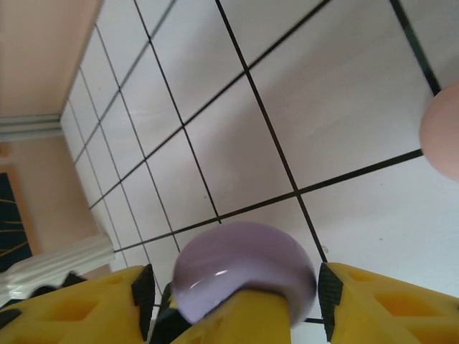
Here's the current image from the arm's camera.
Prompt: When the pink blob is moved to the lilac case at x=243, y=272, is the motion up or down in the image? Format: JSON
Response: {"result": "down"}

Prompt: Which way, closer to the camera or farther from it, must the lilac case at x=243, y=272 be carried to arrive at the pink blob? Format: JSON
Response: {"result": "farther"}

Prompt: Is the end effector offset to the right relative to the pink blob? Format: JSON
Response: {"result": false}

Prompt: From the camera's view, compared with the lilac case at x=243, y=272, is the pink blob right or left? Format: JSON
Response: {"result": "right"}

